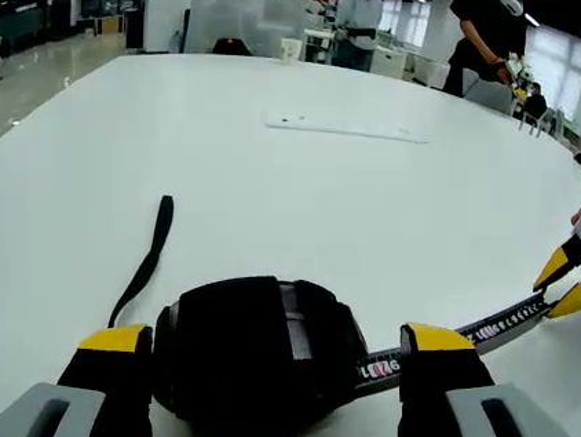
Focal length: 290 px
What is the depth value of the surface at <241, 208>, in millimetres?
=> That's 265 millimetres.
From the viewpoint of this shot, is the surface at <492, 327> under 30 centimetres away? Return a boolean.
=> True
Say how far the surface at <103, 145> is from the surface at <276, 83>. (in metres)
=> They're about 0.442 metres apart.
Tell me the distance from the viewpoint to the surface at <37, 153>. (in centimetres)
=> 27.7 centimetres.
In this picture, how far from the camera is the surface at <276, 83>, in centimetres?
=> I'd estimate 63.2 centimetres.
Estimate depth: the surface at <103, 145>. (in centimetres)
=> About 31.4 centimetres from the camera.
